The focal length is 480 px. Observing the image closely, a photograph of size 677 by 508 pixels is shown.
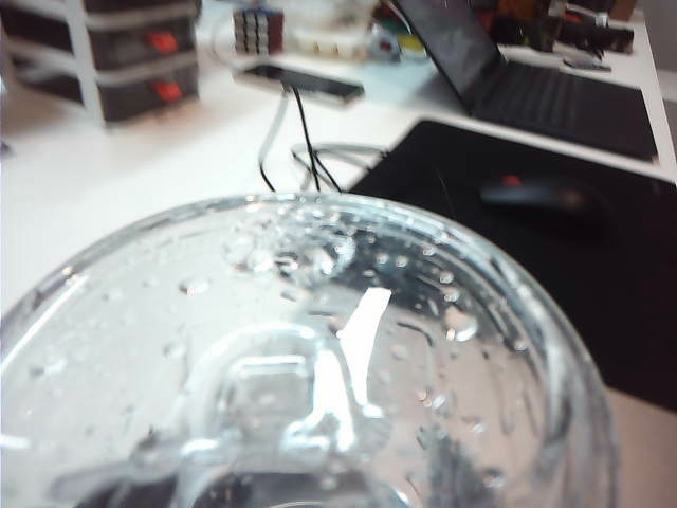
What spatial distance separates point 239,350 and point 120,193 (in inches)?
7.94

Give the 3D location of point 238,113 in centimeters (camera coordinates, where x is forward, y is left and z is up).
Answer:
(54.4, 12.3, 16.0)

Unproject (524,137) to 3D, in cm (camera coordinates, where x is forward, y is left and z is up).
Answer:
(56.8, -20.8, 13.9)

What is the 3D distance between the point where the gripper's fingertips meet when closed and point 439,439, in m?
0.139

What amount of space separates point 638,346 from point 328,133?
0.359 m

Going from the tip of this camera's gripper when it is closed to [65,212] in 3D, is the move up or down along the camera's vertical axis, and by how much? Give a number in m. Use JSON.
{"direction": "up", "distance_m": 0.070}

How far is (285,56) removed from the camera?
74.0 cm

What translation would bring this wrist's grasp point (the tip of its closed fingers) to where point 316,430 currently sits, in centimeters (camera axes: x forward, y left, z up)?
(12.1, 0.5, -4.1)

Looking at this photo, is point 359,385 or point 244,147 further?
point 244,147

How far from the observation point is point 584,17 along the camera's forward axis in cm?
111.7

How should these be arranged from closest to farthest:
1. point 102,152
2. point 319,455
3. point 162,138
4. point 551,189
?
point 319,455, point 551,189, point 102,152, point 162,138

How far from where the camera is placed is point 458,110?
629 mm

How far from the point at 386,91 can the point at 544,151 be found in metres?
0.236

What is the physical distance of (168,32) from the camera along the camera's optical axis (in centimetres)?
47.5

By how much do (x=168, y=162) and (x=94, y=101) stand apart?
100 millimetres

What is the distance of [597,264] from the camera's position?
1.196 feet

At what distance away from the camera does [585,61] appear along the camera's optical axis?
89.0cm

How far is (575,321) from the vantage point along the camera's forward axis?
307mm

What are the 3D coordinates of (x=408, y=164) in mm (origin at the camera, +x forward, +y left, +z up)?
(474, -61, 90)

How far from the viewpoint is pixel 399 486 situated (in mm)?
200

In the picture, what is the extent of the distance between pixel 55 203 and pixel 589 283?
1.301 ft

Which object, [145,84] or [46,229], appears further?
[145,84]

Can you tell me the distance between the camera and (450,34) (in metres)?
0.660

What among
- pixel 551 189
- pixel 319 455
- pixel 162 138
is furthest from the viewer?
pixel 162 138

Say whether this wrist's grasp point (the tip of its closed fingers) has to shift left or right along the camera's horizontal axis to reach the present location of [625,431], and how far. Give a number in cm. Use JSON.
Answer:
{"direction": "right", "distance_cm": 14.1}

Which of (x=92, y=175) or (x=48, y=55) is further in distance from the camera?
(x=48, y=55)

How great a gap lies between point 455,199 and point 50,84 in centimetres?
41.1
